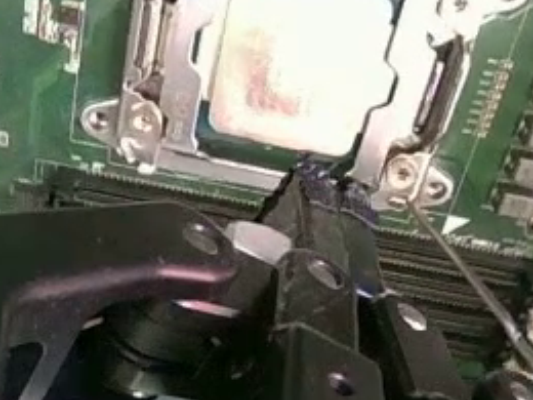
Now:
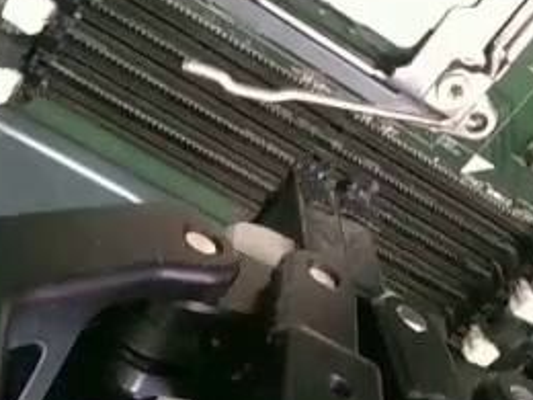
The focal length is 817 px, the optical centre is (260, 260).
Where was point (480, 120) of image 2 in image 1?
[439, 186]
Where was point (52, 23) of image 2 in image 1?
hidden
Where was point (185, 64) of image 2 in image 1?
hidden
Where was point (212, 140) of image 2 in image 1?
hidden
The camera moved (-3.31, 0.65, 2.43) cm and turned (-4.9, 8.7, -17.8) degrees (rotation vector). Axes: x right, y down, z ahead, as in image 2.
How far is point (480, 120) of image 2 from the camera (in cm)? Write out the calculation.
In image 1: (439, 186)
Lens distortion: small
Without the rotation = (439, 186) rotated by (4.9, -8.7, 17.8) degrees = (339, 157)
Parallax in x = 339 − 480 = -141 px
Pixels from centre = 339 − 260 = 79 px
Depth = (focal length × move right − pixels from centre × move ahead) / parallax = (817 × (-3.31) − 79 × 2.43) / (-141) = (-2704.27 − 191.97) / (-141) = -2896.24 / (-141) = 20.5 cm
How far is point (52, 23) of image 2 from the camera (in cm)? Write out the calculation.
In image 1: hidden, so can't triangulate
Depth by eye ≈ 18.7 cm
